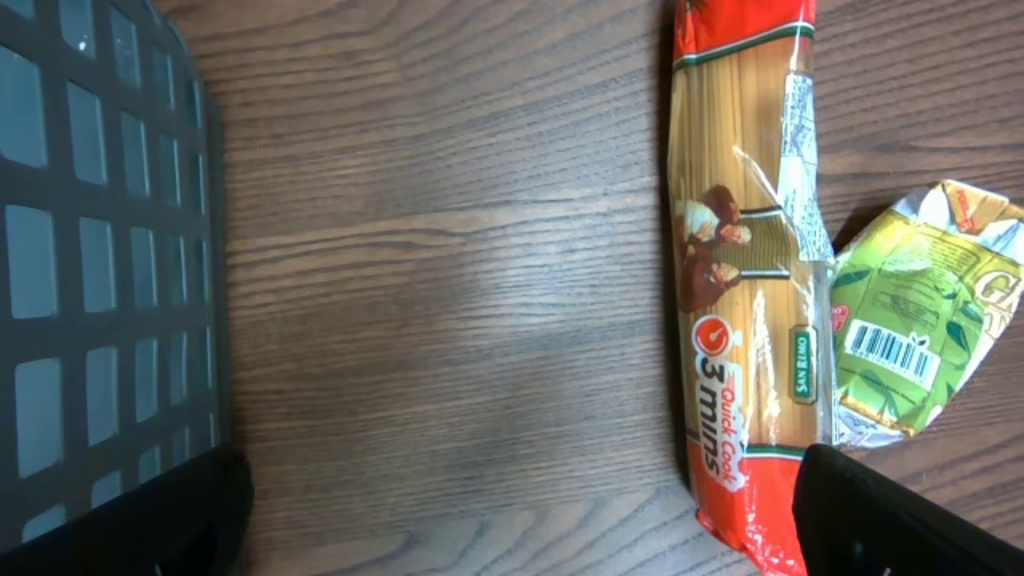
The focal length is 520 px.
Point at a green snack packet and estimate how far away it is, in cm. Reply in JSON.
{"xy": [925, 285], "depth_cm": 23.5}
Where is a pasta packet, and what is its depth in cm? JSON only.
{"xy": [752, 242], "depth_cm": 22.3}
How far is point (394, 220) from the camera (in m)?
0.264
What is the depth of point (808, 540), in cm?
8.4
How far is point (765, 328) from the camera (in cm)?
21.9
